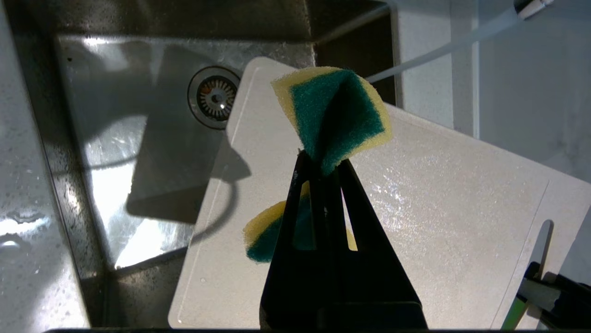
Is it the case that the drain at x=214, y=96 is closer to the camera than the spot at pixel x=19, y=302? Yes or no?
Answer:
No
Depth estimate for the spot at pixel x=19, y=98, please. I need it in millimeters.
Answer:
Roughly 272 mm
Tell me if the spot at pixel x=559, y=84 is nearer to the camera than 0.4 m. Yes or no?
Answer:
No
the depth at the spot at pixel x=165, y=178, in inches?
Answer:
Roughly 21 in
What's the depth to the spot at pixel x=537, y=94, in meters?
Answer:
Roughly 0.51 m
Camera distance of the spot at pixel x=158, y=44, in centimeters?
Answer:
Roughly 51 cm
